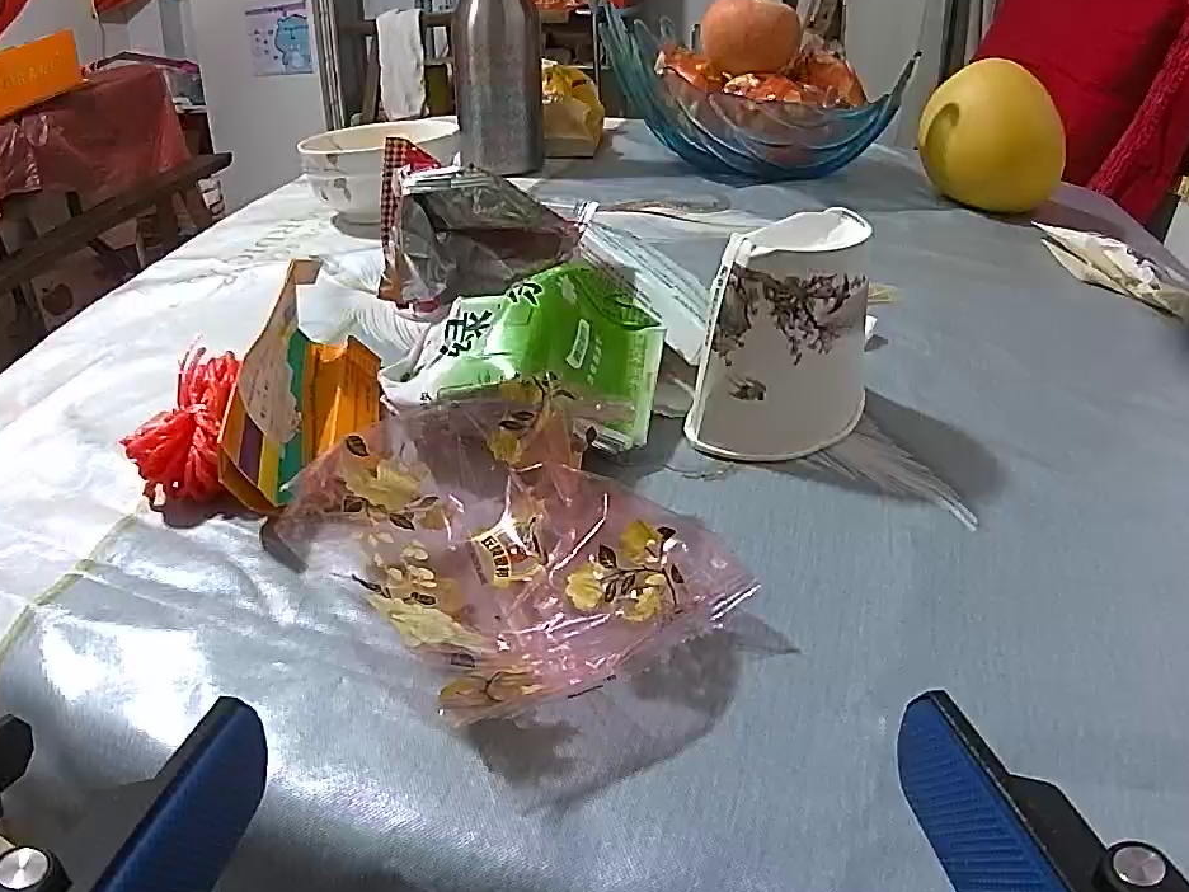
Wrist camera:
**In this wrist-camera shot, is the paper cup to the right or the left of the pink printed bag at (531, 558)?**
Right.

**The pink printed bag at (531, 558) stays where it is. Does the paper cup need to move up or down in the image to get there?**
Down.

